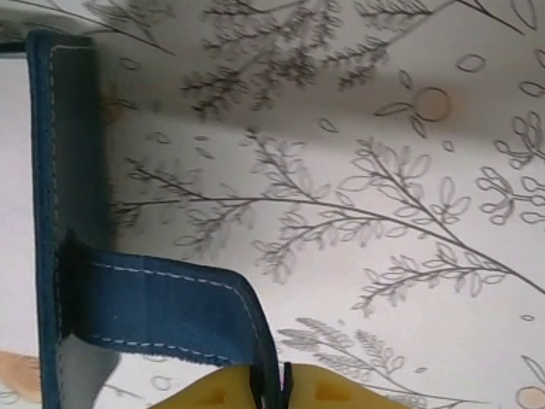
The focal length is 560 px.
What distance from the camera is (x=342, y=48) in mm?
145

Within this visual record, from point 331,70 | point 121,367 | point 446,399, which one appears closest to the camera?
point 331,70

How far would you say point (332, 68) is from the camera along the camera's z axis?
0.482 ft

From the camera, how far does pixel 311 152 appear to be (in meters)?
0.155

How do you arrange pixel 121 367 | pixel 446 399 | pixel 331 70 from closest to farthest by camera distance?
pixel 331 70 → pixel 446 399 → pixel 121 367

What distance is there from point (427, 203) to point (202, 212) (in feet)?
0.217

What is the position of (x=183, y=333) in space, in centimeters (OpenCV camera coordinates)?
(-1.9, 2.7, 11.8)

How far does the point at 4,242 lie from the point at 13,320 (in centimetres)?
2.8

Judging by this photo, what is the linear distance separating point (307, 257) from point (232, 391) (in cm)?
8.5

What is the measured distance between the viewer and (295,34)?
147 mm

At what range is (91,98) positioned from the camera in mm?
161

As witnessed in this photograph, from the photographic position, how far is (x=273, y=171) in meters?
0.160

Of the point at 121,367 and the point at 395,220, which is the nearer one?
the point at 395,220

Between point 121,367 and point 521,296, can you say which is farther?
point 121,367

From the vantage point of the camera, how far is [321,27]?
0.145 m

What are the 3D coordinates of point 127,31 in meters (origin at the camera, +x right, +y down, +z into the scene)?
(-0.042, -0.050, 0.158)

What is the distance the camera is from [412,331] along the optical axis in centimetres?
16.4

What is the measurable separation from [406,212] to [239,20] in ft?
0.229

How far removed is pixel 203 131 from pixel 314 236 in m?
0.045

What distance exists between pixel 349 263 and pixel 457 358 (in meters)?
0.042

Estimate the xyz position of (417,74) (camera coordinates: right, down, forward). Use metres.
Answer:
(0.037, -0.033, 0.142)

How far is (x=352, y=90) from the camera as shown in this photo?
0.147 m
